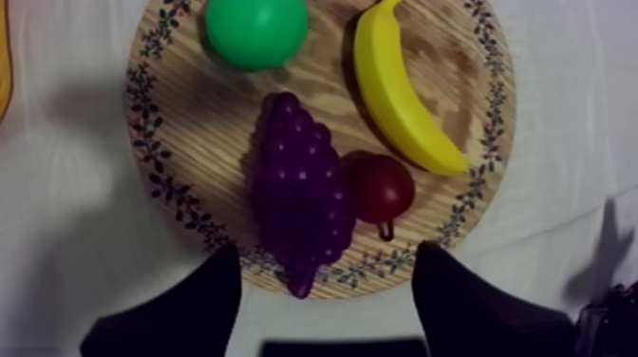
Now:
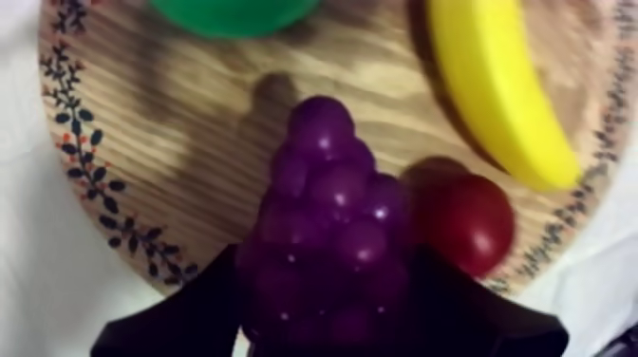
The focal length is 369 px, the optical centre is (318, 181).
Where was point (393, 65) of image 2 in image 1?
[335, 95]
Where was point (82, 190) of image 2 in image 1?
[140, 155]
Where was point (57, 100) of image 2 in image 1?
[136, 96]
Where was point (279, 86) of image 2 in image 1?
[270, 104]
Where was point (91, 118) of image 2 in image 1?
[157, 110]
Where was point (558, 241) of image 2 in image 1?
[463, 219]
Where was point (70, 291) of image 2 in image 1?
[104, 241]
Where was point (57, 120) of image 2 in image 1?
[133, 108]
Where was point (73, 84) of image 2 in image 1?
[148, 88]
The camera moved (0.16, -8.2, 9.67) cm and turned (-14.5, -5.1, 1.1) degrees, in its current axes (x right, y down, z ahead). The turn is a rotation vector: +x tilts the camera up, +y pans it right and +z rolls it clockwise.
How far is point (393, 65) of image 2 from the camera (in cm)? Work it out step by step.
Match in image 1: (335, 95)
Lens distortion: too large to triangulate
Estimated depth ≈ 15.1 cm
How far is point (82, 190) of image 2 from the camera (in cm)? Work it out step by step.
Match in image 1: (140, 155)
Lens distortion: too large to triangulate
Estimated depth ≈ 14.4 cm
